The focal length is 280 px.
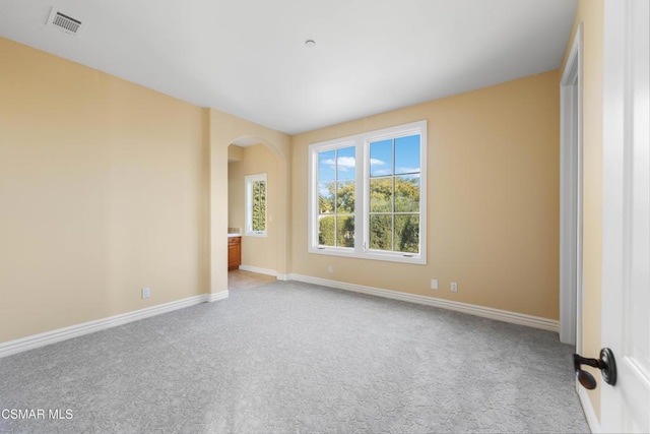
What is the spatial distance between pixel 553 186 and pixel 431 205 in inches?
49.9

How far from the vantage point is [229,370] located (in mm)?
2176

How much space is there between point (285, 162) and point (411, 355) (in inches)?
151

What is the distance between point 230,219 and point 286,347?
4.71 meters

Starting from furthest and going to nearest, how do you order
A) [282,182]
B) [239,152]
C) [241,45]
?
[239,152]
[282,182]
[241,45]

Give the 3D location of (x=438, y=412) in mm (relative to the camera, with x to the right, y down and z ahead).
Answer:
(702, 1209, 1724)

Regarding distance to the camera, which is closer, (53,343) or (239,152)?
(53,343)

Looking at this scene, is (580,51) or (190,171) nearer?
(580,51)

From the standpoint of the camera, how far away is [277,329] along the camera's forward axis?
2957 millimetres

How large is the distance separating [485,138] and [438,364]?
2548mm

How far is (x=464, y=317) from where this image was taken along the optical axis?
10.7 ft

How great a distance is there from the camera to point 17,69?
246cm

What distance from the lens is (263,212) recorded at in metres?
6.17

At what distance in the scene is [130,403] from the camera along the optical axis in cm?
180

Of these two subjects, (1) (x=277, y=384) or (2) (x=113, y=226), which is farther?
(2) (x=113, y=226)

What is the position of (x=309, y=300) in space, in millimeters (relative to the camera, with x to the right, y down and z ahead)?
(-225, 1192, 3980)

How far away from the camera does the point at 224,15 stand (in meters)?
2.16

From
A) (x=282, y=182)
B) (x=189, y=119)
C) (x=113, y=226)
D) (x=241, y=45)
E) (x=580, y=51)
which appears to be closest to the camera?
(x=580, y=51)

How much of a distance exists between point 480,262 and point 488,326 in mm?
725

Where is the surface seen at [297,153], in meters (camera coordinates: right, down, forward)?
(-0.52, -1.17, 5.18)

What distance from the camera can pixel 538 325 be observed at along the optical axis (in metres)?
2.95

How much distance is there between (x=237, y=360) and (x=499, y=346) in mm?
2350

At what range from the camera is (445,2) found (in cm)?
202
